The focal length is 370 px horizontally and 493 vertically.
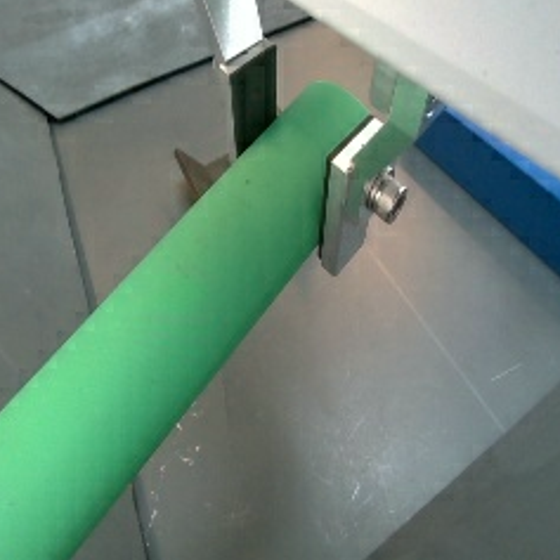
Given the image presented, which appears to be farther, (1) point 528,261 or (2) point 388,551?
(1) point 528,261

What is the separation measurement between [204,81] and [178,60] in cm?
4.7

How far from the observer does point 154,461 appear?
0.904 feet

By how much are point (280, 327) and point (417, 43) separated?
26.9 cm

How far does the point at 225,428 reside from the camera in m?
0.285

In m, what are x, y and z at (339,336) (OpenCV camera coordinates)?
(0.050, 0.036, 0.316)

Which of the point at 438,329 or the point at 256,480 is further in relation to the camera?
the point at 438,329

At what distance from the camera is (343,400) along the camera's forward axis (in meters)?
0.290

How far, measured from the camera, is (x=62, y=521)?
0.313 feet

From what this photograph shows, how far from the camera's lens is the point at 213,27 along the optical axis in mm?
120

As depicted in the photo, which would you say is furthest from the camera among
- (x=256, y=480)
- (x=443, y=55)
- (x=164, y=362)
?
(x=256, y=480)

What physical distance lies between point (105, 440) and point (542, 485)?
0.796 feet

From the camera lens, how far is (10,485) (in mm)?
91

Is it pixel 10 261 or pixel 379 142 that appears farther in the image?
pixel 10 261

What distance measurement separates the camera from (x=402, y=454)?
269mm

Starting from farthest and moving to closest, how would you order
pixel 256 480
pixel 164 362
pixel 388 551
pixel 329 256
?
1. pixel 256 480
2. pixel 388 551
3. pixel 329 256
4. pixel 164 362

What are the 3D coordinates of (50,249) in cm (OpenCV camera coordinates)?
(-21.7, -2.2, 34.4)

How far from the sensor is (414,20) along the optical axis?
0.061 metres

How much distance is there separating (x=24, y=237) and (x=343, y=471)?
317 millimetres

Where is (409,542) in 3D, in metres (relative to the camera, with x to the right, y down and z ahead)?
(0.081, 0.123, 0.230)

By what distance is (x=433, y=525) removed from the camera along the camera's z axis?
23.2 centimetres

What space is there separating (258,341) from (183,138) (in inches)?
9.52

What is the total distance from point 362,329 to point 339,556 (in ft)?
0.437
